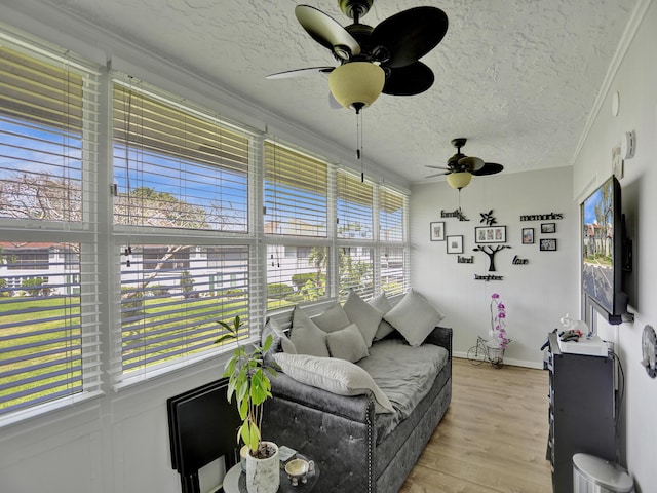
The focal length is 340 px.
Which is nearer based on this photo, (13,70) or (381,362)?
(13,70)

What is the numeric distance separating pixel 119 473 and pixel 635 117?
3.11 metres

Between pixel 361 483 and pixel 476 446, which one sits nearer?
pixel 361 483

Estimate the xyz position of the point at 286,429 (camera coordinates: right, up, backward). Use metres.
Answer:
(-0.26, -1.13, -2.11)

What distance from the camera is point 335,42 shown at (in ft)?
4.13

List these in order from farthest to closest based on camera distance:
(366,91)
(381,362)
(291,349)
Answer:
(381,362), (291,349), (366,91)

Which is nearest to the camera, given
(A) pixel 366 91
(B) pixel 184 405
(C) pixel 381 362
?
(A) pixel 366 91

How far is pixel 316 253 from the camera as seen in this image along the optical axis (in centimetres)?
338

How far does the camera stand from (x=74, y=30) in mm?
1601

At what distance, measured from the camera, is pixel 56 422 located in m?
1.51

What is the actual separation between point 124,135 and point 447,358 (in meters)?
3.29

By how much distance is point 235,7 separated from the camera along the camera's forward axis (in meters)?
1.56

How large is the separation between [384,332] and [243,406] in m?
2.45

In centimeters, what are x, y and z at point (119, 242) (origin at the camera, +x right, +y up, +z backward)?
(-109, 2, -179)

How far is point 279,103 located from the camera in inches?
102

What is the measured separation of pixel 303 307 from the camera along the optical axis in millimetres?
3133

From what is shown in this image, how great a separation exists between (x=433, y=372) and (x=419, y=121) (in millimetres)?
2149

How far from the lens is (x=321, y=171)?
11.3 ft

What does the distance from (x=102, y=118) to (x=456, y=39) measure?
6.07 feet

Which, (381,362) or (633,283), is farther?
(381,362)

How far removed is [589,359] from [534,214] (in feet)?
10.1

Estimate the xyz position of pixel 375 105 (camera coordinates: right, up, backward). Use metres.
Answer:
(0.35, 1.07, -2.60)

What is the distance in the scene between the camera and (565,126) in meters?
3.06
